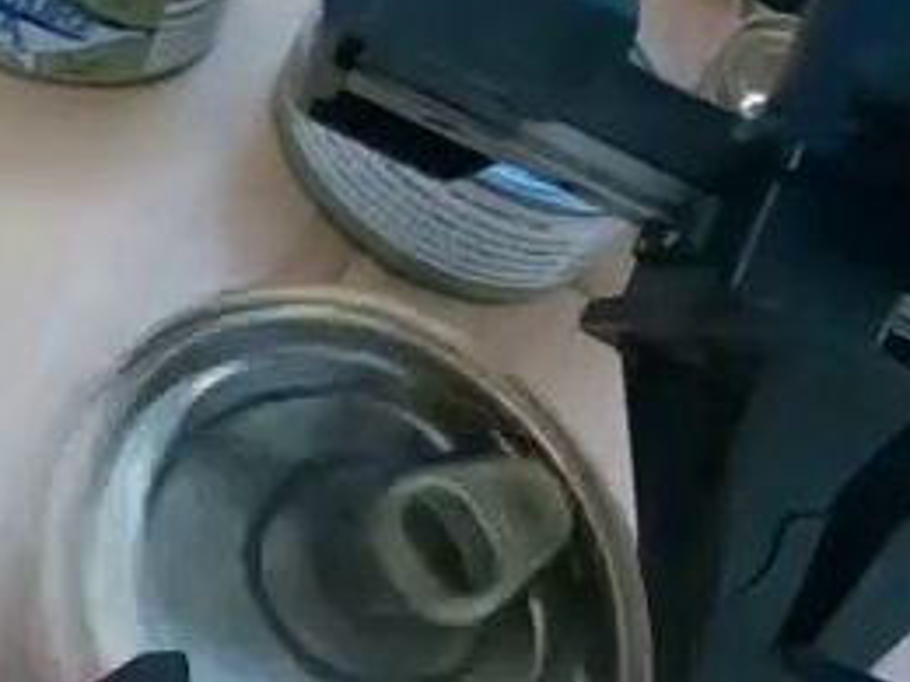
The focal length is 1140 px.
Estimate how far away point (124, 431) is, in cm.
15.2
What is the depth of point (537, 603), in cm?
16.7
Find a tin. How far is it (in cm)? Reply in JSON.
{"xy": [362, 585], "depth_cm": 16.0}
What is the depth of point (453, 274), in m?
0.242
